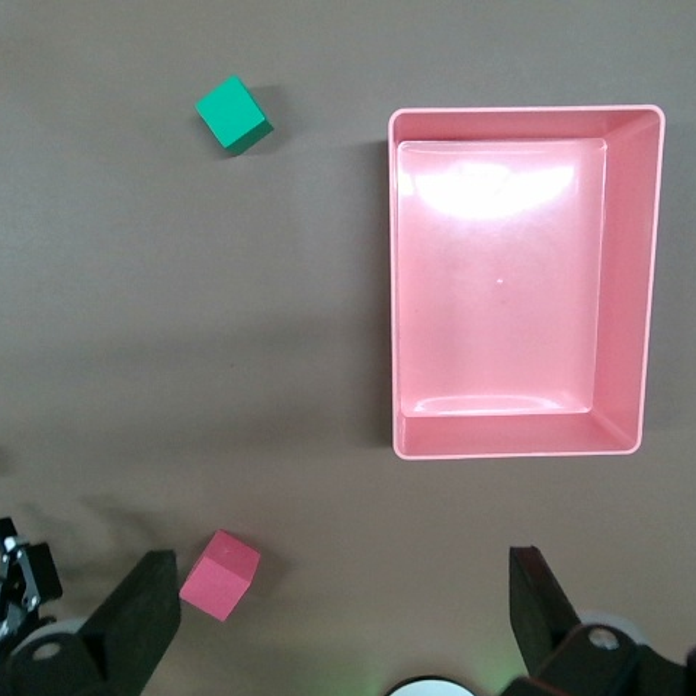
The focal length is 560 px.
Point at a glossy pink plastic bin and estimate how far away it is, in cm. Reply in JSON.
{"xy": [525, 209], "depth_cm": 58.9}
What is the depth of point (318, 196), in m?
0.589
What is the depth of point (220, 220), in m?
0.594
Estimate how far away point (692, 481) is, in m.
0.655
